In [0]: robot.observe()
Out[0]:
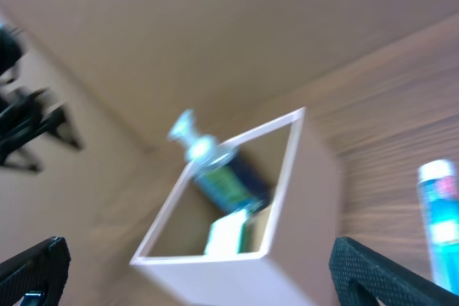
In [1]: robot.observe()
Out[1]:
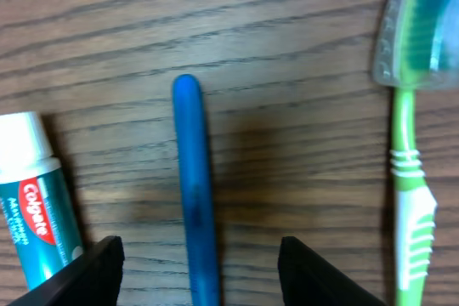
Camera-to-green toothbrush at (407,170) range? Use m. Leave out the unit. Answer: 0.09
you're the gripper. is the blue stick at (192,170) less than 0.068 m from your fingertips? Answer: Yes
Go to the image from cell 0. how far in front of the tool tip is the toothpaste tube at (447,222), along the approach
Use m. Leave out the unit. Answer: 0.10
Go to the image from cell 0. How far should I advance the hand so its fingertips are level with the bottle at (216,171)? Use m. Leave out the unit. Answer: 0.25
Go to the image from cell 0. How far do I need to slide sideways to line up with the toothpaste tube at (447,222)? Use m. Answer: right 0.19
